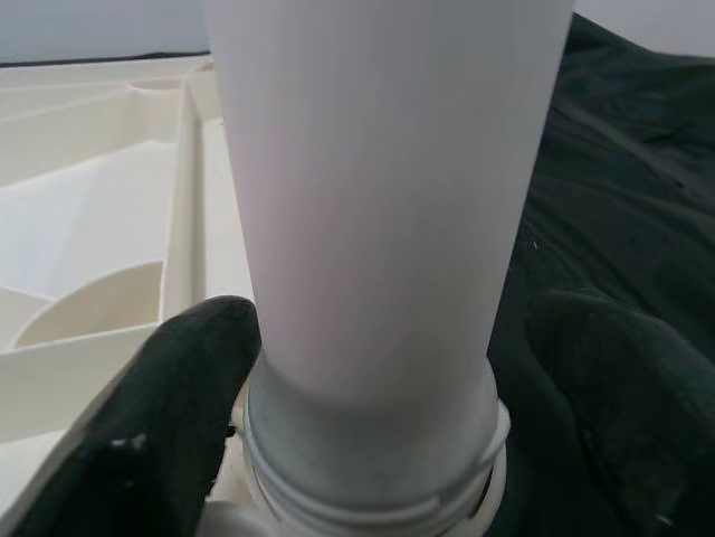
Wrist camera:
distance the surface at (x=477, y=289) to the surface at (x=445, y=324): 0.7 centimetres
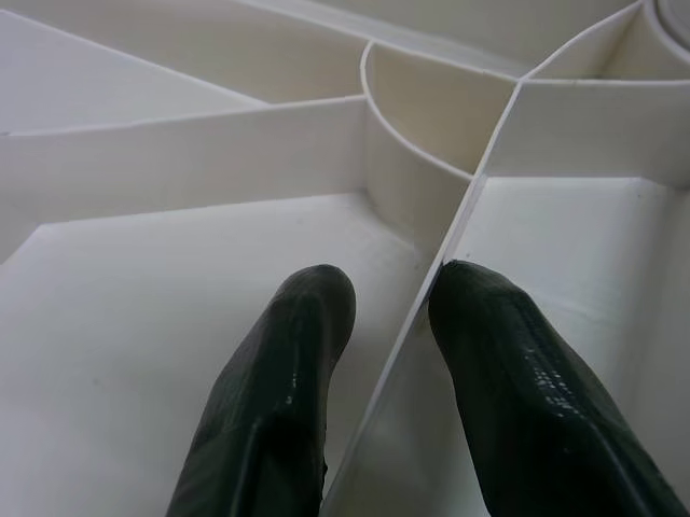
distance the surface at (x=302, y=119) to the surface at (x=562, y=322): 8.4 centimetres
